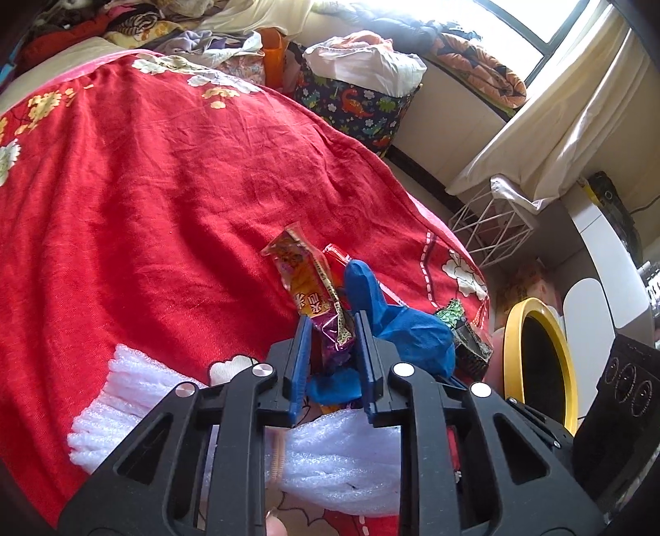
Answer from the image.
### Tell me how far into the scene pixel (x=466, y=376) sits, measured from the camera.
16.6 centimetres.

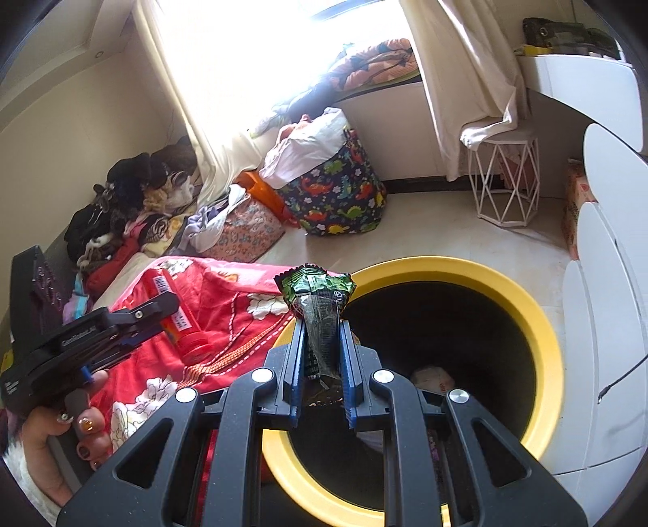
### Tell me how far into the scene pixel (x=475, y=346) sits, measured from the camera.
24.1 centimetres.

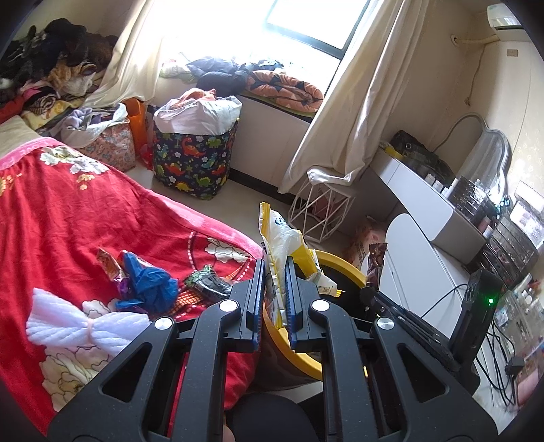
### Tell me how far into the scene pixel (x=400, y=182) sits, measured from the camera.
82.9 centimetres.

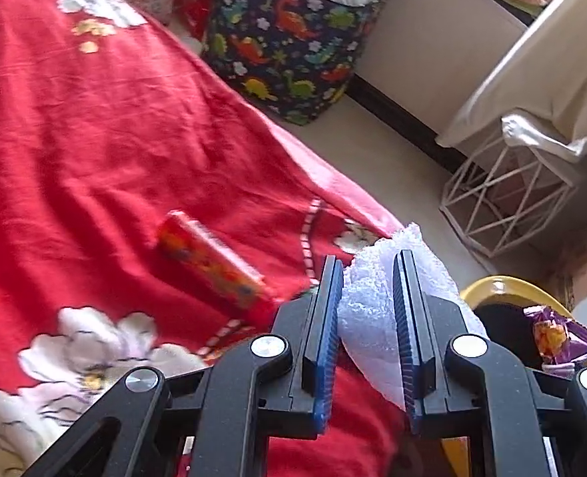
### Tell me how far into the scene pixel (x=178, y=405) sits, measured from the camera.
7.1 centimetres.

